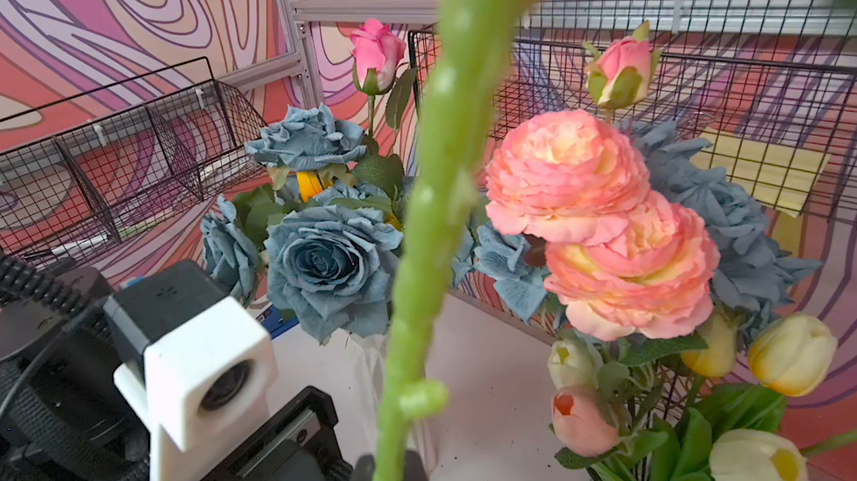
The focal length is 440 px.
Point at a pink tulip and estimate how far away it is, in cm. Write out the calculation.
Pixel: (584, 431)
Edge pixels: (557, 436), (600, 411)
Span in pixels = √((600 − 557)² + (436 − 411)²) = 50 px
Actual span ≈ 2.8 cm
Depth = focal length × actual span ÷ span in pixels = 440 × 2.8 ÷ 50 = 24.6 cm
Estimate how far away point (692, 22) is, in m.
0.39
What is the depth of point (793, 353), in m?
0.25
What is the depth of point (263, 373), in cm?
15.2
